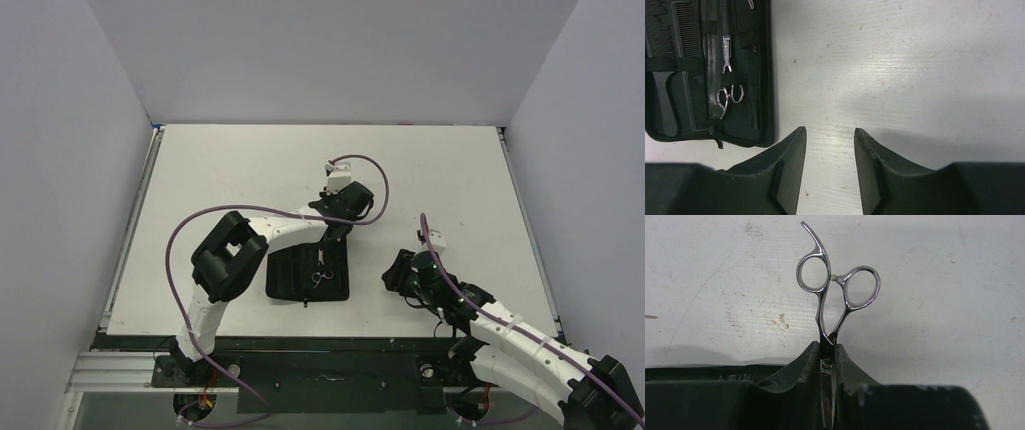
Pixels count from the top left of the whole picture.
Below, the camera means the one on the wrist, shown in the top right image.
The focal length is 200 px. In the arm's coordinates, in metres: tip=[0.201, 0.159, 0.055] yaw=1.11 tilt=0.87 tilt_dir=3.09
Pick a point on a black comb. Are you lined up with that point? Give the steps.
Black comb: at (689, 42)
Going straight down, the gripper lands at: (853, 120)
Error right in the image: about -0.234 m
Error up in the image: about 0.097 m
Image right, in the arm's axes = (cos(yaw), sin(yaw)) = (cos(1.11), sin(1.11)) = (0.445, 0.896)
Image up, in the arm's axes = (-sin(yaw), cos(yaw)) = (-0.896, 0.445)
Move = error right * image right + error up * image up = -0.234 * (0.445, 0.896) + 0.097 * (-0.896, 0.445) = (-0.191, -0.166) m
New position = tip + move = (0.201, 0.159) + (-0.191, -0.166) = (0.010, -0.007) m
Length of the move = sqrt((-0.191)^2 + (-0.166)^2) = 0.253 m
Lined up (within 0.02 m)? 0.253 >= 0.02, so no
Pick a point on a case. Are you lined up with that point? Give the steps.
Case: at (764, 89)
Going straight down, the gripper lands at: (853, 120)
Error right in the image: about -0.107 m
Error up in the image: about 0.032 m
Image right, in the arm's axes = (cos(yaw), sin(yaw)) = (cos(1.11), sin(1.11)) = (0.445, 0.896)
Image up, in the arm's axes = (-sin(yaw), cos(yaw)) = (-0.896, 0.445)
Move = error right * image right + error up * image up = -0.107 * (0.445, 0.896) + 0.032 * (-0.896, 0.445) = (-0.076, -0.082) m
New position = tip + move = (0.201, 0.159) + (-0.076, -0.082) = (0.125, 0.077) m
Length of the move = sqrt((-0.076)^2 + (-0.082)^2) = 0.112 m
Lined up (within 0.02 m)? 0.112 >= 0.02, so no
